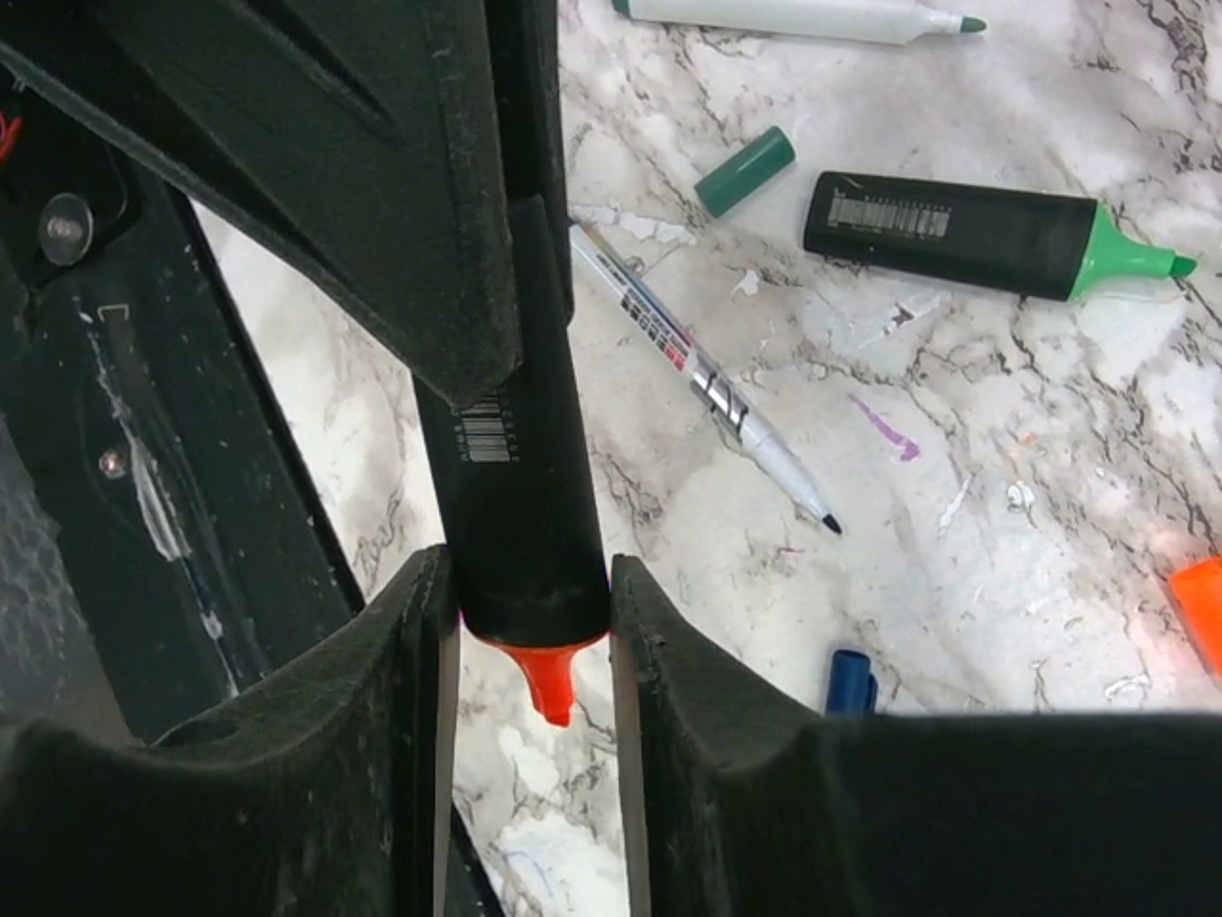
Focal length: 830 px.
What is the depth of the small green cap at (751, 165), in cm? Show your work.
Real size ≈ 3.1 cm
Edges: (703, 205), (787, 138)
Apparent size = √((787 − 703)² + (205 − 138)²) = 107 px
Depth = focal length × real size / apparent size = 830 × 3.1 / 107 = 24.0 cm
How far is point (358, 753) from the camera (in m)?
0.068
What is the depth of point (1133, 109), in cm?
22.5
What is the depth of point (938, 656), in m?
0.245
